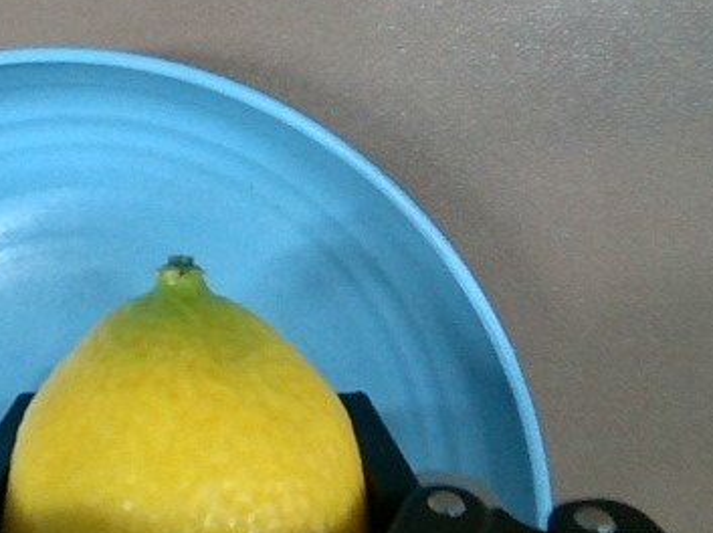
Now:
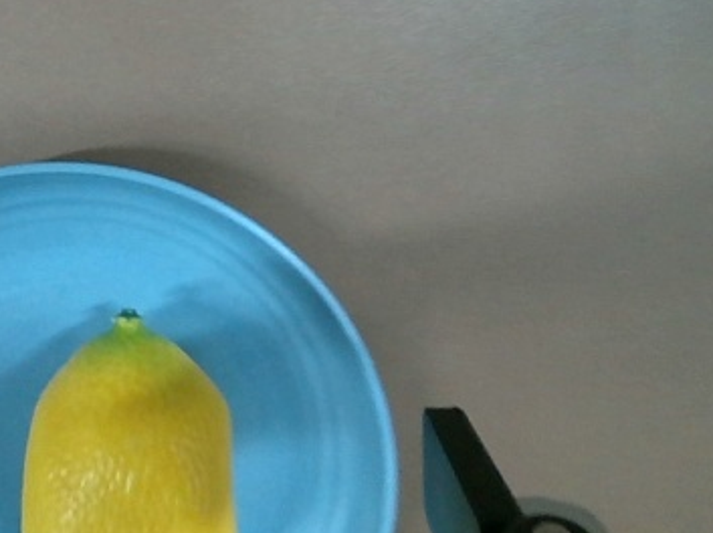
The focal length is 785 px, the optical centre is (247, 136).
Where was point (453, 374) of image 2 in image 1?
[621, 386]
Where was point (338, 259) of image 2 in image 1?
[450, 214]
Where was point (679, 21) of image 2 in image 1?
out of view
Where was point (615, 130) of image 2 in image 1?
out of view
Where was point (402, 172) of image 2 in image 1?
[542, 90]
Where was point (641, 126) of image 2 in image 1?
out of view
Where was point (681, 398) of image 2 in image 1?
out of view
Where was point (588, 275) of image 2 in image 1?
out of view
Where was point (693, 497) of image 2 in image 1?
out of view
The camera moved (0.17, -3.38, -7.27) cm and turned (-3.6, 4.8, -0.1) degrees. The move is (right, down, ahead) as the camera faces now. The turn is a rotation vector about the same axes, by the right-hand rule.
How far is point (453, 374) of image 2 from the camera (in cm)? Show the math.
Match in image 1: (621, 386)
Lens distortion: small
With the camera's turn undone = (621, 386) rotated by (3.6, -4.8, 0.1) degrees = (537, 326)
Shift in x = 537 - 453 = 84 px
Pixels from centre = 537 - 247 = 290 px
Depth = (focal length * move right - pixels from centre * move ahead) / shift = (785 * 0.17 - 290 * (-7.27)) / 84 = (133.45 - (-2108.3)) / 84 = 2241.75 / 84 = 26.7 cm
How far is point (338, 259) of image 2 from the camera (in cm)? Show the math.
Match in image 1: (450, 214)
Lens distortion: small
With the camera's turn undone = (450, 214) rotated by (3.6, -4.8, 0.1) degrees = (380, 164)
Shift in y = 164 - 259 = -95 px
Pixels from centre = 164 - 136 = 28 px
Depth = (focal length * move down - pixels from centre * move ahead) / shift = (785 * (-3.38) - 28 * (-7.27)) / (-95) = (-2653.3 - (-203.56)) / (-95) = -2449.74 / (-95) = 25.8 cm
